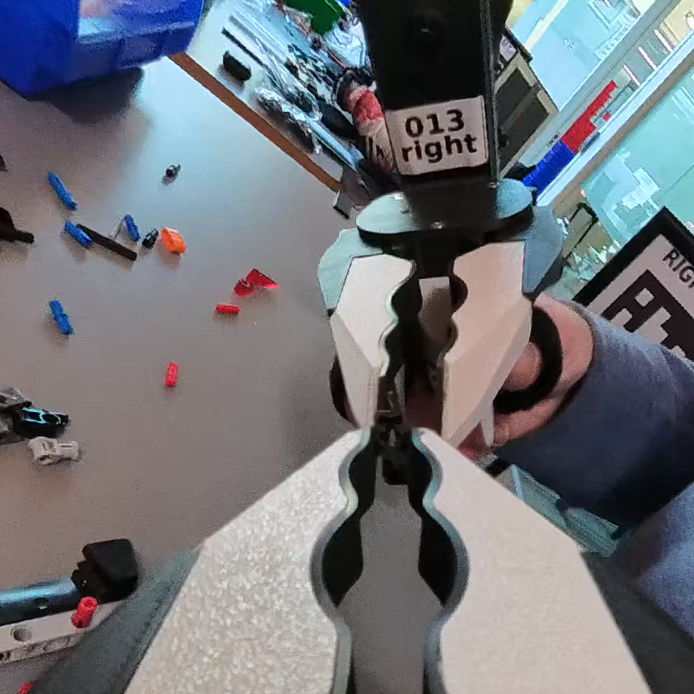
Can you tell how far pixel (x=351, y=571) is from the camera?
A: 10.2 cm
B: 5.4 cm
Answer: A: 10.2 cm
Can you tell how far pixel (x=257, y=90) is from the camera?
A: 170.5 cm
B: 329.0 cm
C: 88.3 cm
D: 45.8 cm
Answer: A: 170.5 cm
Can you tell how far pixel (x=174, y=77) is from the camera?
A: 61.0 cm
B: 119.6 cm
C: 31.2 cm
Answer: A: 61.0 cm
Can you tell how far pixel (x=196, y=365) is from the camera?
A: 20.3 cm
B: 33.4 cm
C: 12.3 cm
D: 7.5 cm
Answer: B: 33.4 cm
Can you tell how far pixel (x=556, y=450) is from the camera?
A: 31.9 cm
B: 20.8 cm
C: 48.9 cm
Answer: A: 31.9 cm
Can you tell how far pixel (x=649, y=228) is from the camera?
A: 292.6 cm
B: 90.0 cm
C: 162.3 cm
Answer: B: 90.0 cm
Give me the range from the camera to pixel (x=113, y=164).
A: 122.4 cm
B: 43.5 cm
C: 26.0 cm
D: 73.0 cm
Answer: B: 43.5 cm
